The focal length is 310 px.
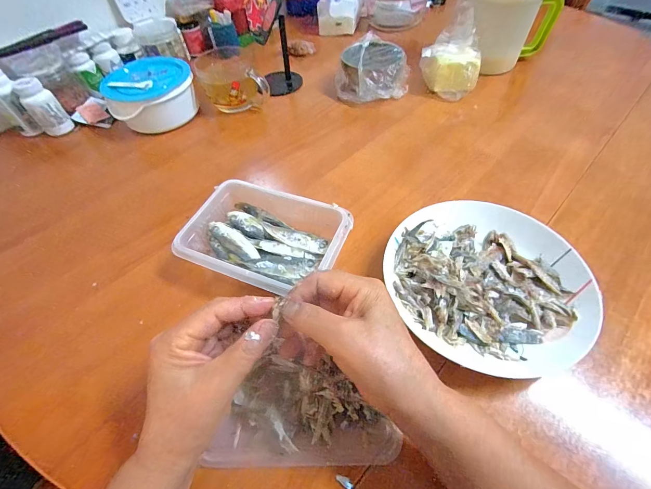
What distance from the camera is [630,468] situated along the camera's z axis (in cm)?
24.7

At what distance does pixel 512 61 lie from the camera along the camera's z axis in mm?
632

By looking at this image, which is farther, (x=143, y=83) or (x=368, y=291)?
(x=143, y=83)

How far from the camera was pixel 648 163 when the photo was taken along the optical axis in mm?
458

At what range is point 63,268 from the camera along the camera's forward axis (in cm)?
39.7

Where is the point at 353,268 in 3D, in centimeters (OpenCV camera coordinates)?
(3.3, 2.8, 37.3)

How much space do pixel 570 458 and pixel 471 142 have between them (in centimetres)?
42.6

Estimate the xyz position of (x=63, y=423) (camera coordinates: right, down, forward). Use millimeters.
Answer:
(-247, 169, 293)

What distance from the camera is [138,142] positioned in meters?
0.584

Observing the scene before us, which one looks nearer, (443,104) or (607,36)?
(443,104)

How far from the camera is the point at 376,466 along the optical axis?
0.258 meters

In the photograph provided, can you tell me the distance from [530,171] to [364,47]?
38.1 centimetres

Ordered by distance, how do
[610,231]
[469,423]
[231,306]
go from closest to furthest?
[469,423]
[231,306]
[610,231]

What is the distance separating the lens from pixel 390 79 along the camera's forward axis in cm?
55.4

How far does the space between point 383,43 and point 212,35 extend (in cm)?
43.5

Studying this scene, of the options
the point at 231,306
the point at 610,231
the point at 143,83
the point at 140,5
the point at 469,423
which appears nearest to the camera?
the point at 469,423

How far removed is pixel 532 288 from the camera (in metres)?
0.329

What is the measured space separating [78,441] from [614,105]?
2.920ft

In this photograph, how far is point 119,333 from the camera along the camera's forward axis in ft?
1.144

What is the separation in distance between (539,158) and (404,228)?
0.281m

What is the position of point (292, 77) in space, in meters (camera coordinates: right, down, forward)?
(-0.068, -0.344, 0.639)

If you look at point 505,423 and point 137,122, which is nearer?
point 505,423

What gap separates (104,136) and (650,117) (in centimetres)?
98.2
